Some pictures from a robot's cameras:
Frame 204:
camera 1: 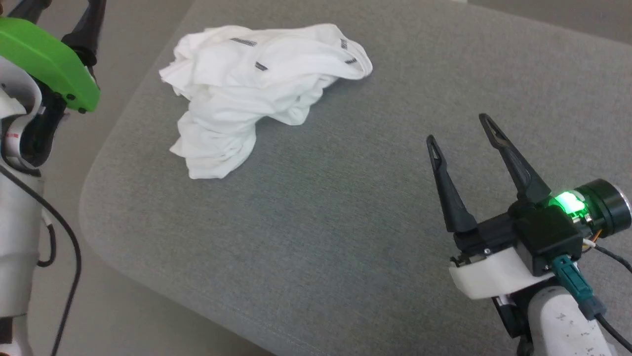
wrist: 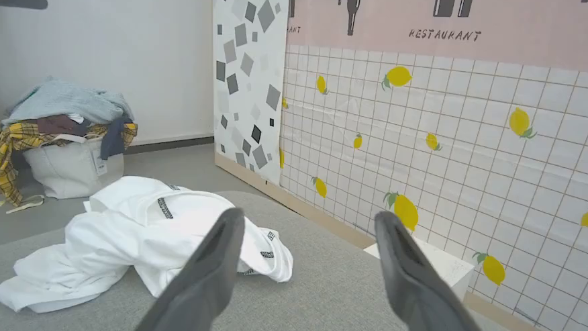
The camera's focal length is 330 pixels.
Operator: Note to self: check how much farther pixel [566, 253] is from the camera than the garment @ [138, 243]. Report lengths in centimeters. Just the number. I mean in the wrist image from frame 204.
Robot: 33.5
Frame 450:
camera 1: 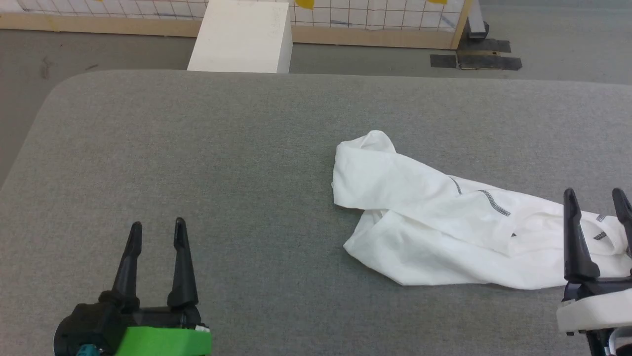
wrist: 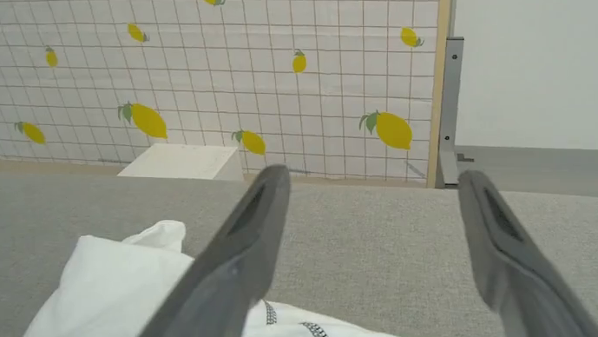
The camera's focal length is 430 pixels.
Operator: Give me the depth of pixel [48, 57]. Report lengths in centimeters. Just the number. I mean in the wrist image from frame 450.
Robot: 106.6
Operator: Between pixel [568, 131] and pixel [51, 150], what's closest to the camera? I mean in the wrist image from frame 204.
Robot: pixel [568, 131]
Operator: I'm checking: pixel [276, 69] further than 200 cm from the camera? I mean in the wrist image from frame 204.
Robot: no
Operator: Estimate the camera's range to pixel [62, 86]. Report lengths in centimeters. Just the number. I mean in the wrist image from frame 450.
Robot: 109.9
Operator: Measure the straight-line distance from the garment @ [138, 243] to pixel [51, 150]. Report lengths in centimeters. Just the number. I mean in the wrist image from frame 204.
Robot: 121.1
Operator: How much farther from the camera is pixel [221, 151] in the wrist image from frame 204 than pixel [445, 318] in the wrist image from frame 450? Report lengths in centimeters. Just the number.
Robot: 140.6
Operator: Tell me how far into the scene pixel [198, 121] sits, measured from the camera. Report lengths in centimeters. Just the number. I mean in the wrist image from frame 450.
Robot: 105.5
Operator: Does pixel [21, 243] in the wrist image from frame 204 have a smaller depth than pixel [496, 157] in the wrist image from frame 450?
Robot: yes
